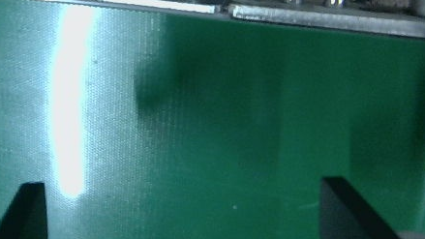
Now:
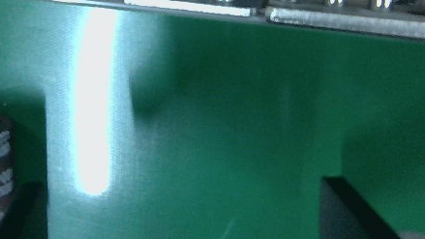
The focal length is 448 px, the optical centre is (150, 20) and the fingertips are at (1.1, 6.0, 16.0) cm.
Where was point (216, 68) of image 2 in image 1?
[184, 61]
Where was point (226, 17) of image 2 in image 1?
[192, 14]
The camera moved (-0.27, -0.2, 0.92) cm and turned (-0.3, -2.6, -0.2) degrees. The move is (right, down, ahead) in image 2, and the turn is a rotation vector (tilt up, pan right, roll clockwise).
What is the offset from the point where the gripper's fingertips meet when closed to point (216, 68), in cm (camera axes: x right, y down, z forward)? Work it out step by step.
Match in image 1: (184, 61)
Lens distortion: small, but there's too little parallax to triangulate reliably
Estimated depth ≈ 15.6 cm
Right of the camera = (x − centre x) × depth ÷ focal length = (216 − 150) × 15.6 ÷ 448 = 2.3 cm
Down from the camera = (y − centre y) × depth ÷ focal length = (68 − 20) × 15.6 ÷ 448 = 1.7 cm
Offset = (right, down, depth) − fingertips = (2.3, 1.7, 15.6) − (1.1, 6.0, 16.0) = (1.2, -4.3, -0.4) cm
Between the fingers? no
